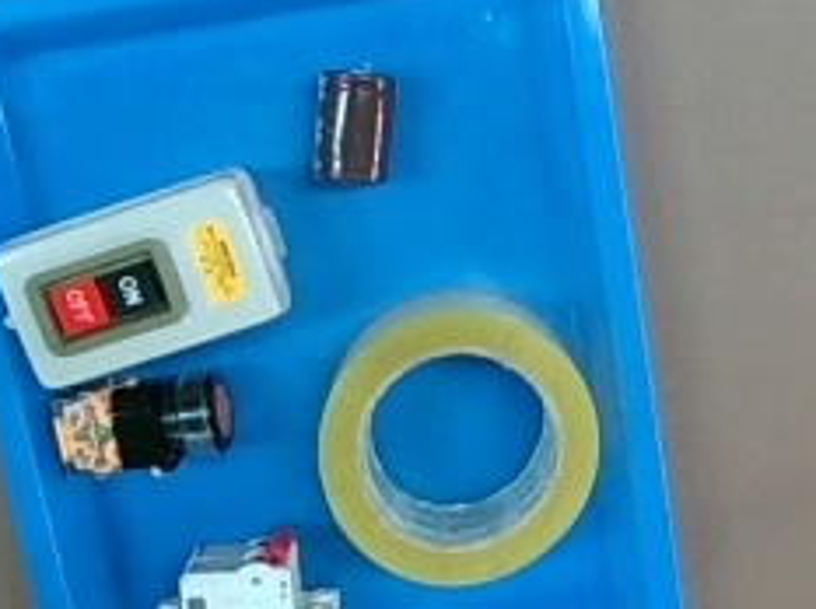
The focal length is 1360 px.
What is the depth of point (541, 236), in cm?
56.3
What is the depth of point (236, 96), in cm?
54.5
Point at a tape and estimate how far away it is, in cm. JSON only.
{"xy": [478, 540], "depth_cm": 54.6}
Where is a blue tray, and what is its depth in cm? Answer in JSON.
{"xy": [75, 96], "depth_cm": 54.2}
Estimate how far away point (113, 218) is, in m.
0.503
